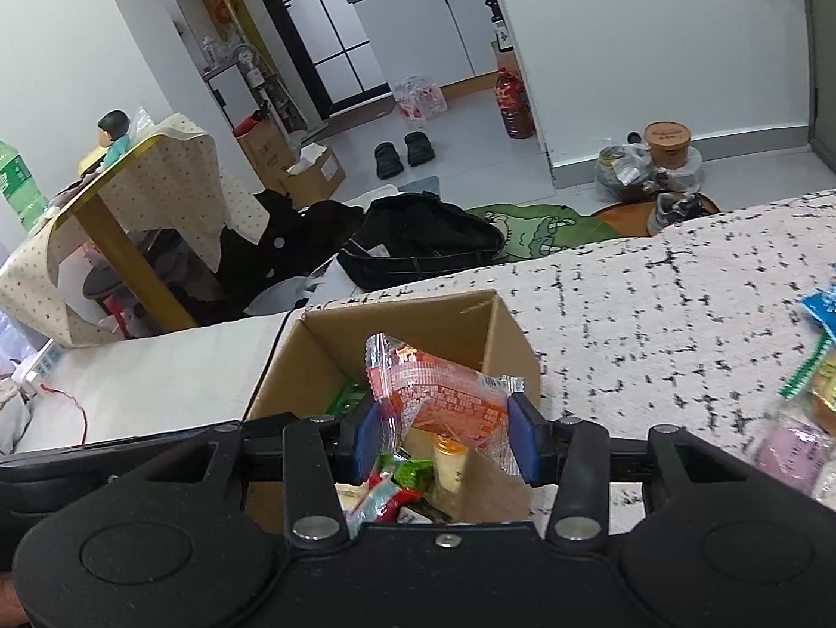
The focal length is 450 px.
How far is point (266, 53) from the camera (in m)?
2.583
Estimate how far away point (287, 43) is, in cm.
258.3
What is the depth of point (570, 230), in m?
1.162
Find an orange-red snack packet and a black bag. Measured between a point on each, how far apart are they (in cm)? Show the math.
Orange-red snack packet: pixel (421, 390), depth ~ 13.2 cm
Black bag: pixel (427, 237), depth ~ 107.3 cm
Gap across the image ~ 16.8 cm
Depth gap = 107.3 - 13.2 = 94.1 cm
Distance = sqrt(gap across the image**2 + depth gap**2) = sqrt(16.8**2 + 94.1**2) = 95.6 cm
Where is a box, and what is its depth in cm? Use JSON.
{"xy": [268, 151], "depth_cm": 175.4}
